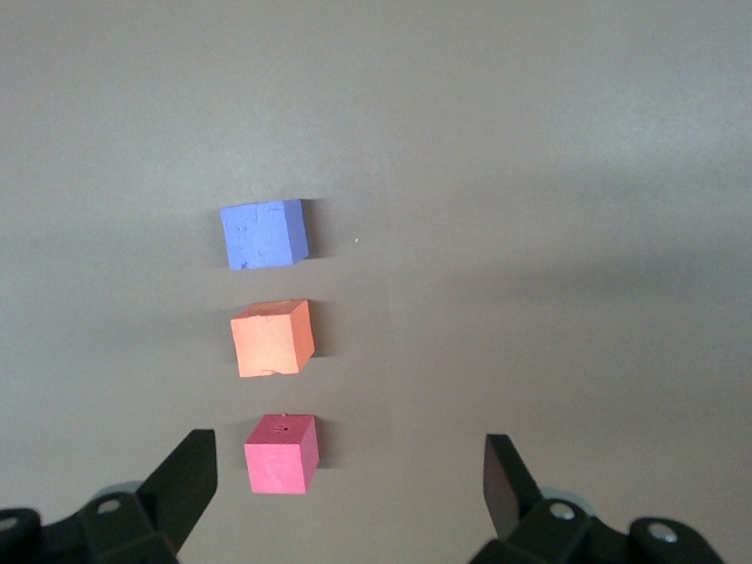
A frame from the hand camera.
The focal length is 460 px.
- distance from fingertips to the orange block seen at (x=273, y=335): 289 millimeters
